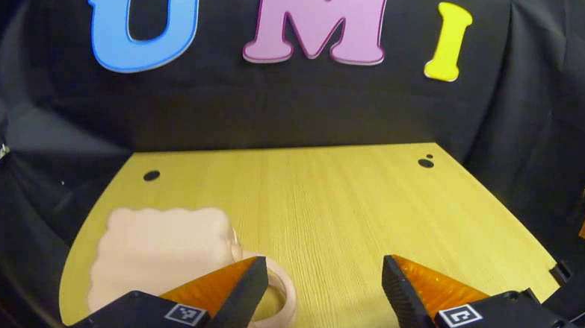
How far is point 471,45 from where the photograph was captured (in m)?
0.528

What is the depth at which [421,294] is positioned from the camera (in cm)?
8.3

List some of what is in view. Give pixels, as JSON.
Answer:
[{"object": "pale pink suitcase", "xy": [163, 253]}]

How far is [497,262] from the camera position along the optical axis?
370 millimetres

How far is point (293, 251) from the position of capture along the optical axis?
48.1cm

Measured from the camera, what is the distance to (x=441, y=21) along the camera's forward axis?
1.522ft

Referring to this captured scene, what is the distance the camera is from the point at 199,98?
1.933 ft

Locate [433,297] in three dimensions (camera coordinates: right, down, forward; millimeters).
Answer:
(59, 70, 79)

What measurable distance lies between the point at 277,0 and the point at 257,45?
5.31 inches

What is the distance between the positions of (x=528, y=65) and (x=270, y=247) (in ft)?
3.924

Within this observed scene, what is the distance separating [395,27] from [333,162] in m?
0.492

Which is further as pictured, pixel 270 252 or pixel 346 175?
pixel 346 175

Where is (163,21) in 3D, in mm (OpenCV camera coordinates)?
(-325, -363, 410)

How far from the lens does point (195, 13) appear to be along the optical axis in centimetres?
41.6

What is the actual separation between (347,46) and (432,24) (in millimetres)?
270

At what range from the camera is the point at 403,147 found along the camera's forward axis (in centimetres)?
82.1

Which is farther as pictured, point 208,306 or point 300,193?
point 300,193

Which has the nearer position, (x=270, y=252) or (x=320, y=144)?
(x=270, y=252)
